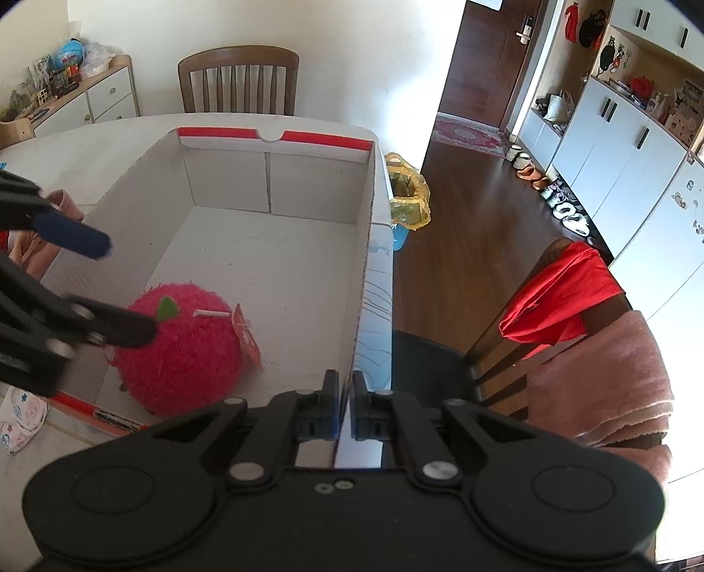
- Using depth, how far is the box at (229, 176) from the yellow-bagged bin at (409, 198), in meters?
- Approx. 1.021 meters
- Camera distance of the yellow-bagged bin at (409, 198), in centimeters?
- Approx. 123.3 centimeters
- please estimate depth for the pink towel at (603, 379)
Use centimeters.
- Approx. 30.2 centimeters
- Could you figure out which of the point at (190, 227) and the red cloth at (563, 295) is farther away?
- The red cloth at (563, 295)
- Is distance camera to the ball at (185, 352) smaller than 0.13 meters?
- No
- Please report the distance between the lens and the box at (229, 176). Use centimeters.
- Approx. 32.1 centimeters
